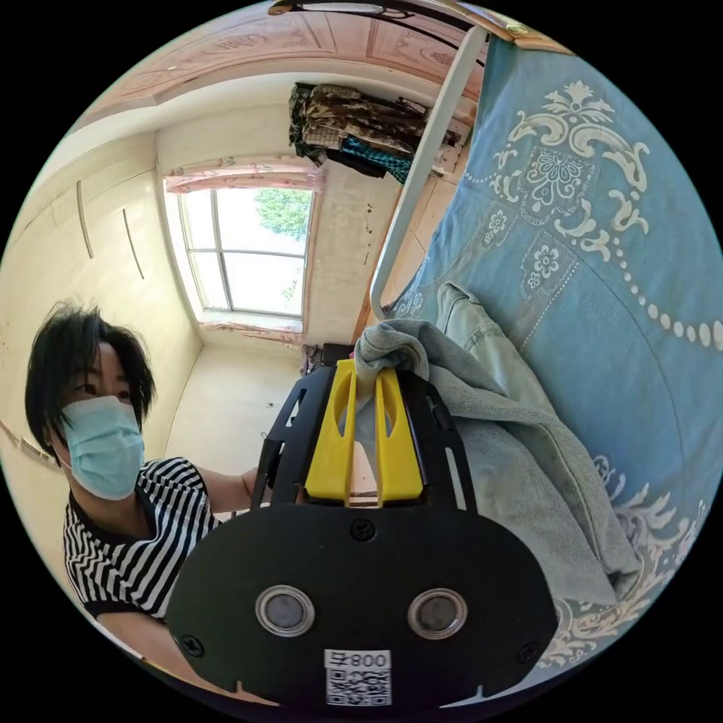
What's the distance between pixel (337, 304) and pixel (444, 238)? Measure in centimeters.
Roughly 215.9 cm.
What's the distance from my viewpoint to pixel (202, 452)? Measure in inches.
Roughly 79.5 in.
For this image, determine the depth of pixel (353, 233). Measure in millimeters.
Roughly 1633 mm.
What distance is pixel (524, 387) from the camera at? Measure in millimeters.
Roughly 127 mm.
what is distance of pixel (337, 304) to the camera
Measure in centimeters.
Roughly 232.6 cm.
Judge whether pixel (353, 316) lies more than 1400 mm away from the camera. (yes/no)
Yes.
